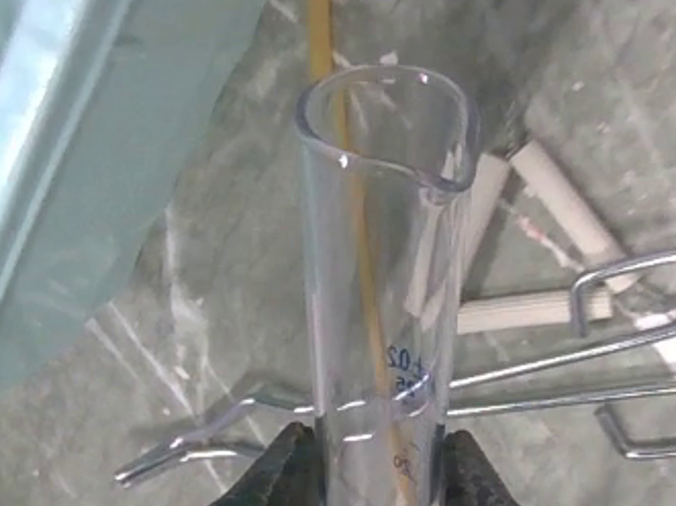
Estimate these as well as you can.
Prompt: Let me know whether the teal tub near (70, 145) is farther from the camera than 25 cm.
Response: no

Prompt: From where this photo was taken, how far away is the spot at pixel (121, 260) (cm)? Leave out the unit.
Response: 30.7

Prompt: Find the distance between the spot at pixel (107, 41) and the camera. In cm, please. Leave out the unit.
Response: 16.3

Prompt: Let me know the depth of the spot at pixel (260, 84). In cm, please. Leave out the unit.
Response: 30.5

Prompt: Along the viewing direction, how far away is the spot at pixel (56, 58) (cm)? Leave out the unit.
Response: 15.9

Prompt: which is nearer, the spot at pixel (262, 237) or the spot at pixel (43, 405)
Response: spot at pixel (262, 237)

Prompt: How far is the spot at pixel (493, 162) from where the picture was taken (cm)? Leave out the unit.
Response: 28.3

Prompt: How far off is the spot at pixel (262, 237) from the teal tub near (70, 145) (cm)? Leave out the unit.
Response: 14.7

